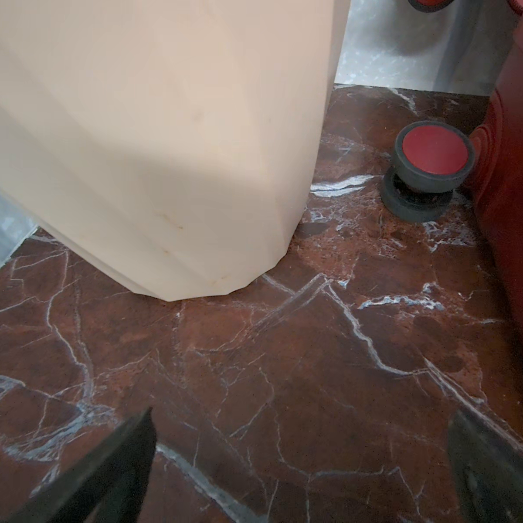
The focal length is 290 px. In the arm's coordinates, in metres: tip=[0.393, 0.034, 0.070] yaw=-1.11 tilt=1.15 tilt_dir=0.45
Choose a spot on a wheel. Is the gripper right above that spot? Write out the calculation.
Wheel: pixel (416, 208)
Where the gripper would land: (299, 456)
Error right in the picture: about 0.089 m
Error up in the picture: about 0.148 m
Picture right, in the arm's axes = (cos(yaw), sin(yaw)) = (cos(-1.11), sin(-1.11)) = (0.445, -0.896)
Picture up, in the arm's axes = (-sin(yaw), cos(yaw)) = (0.896, 0.445)
Move = error right * picture right + error up * picture up = 0.089 * (0.445, -0.896) + 0.148 * (0.896, 0.445) = (0.172, -0.014) m
Goal = tip + move = (0.393, 0.034) + (0.172, -0.014) = (0.565, 0.020) m
Length of the move = sqrt(0.172^2 + (-0.014)^2) = 0.173 m
Lined up (within 0.02 m)? 0.173 >= 0.02, so no
